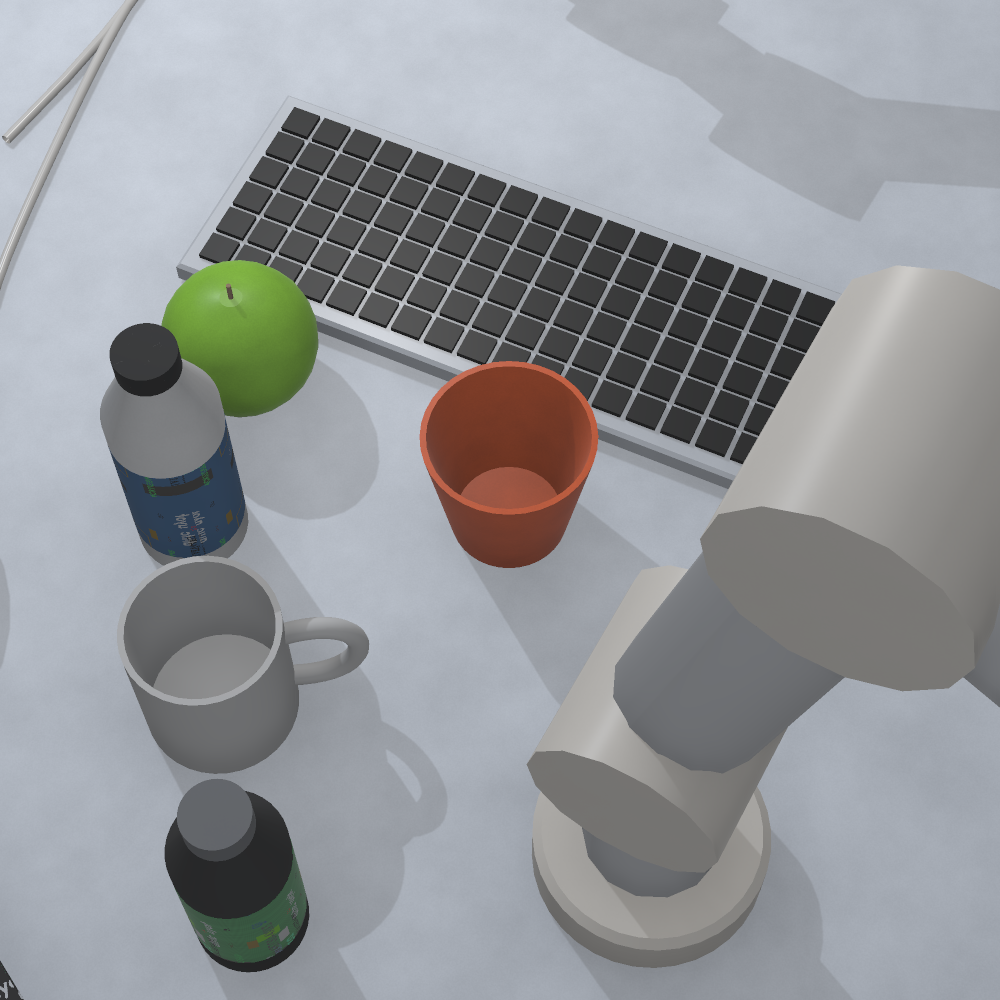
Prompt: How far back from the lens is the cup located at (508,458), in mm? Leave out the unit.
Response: 1014

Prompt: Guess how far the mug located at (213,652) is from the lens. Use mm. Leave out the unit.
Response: 969

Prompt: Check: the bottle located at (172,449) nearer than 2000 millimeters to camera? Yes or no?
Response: Yes.

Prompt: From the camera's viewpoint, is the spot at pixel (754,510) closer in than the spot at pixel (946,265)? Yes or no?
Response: Yes.

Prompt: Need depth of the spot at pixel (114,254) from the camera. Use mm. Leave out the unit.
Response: 1089

